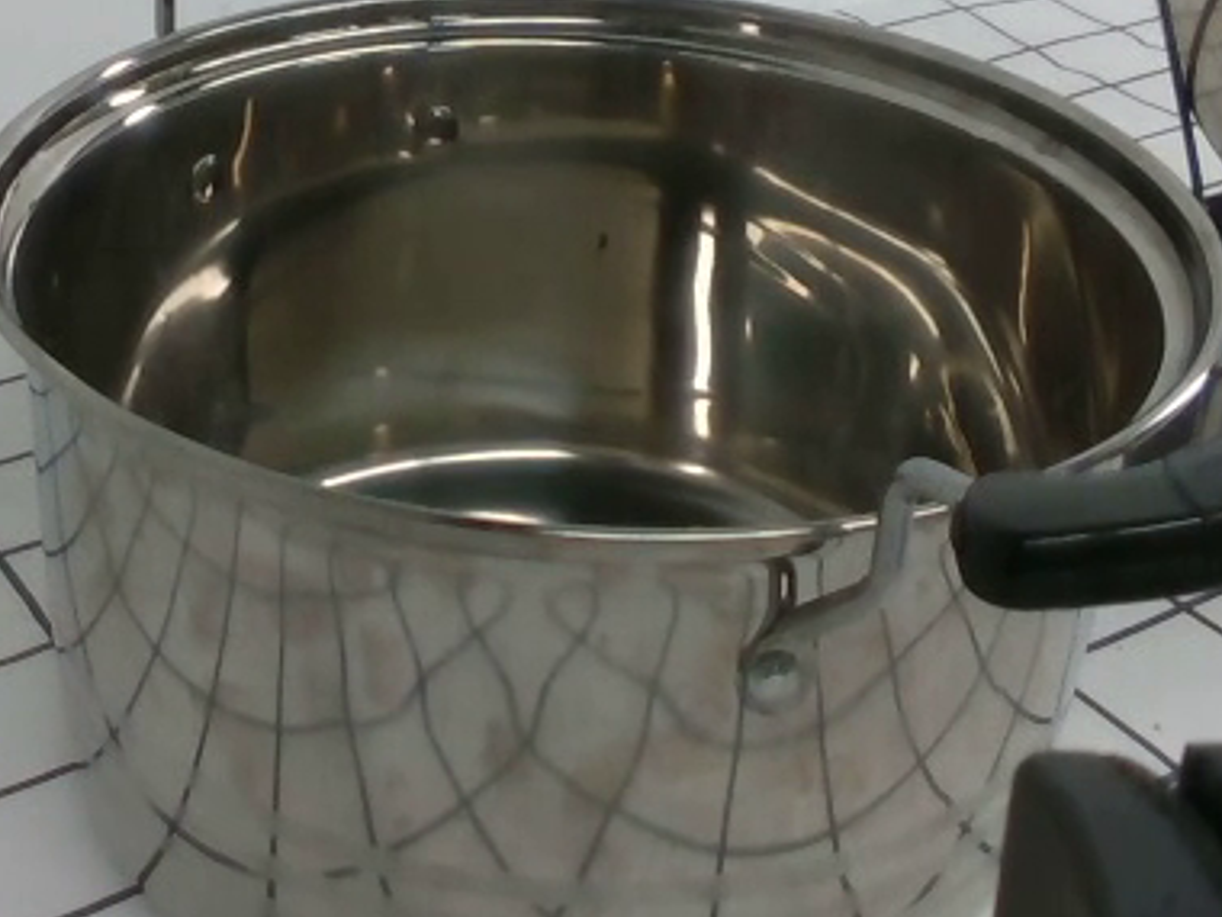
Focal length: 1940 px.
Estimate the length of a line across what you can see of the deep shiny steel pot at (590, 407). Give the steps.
Actual span: about 20.4 cm
Edges: (55, 633), (1211, 368)
Apparent span = sqrt((1211 - 55)^2 + (633 - 368)^2) = 1186 px
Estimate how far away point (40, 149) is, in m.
0.39
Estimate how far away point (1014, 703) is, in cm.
32.6
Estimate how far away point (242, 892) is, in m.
0.35
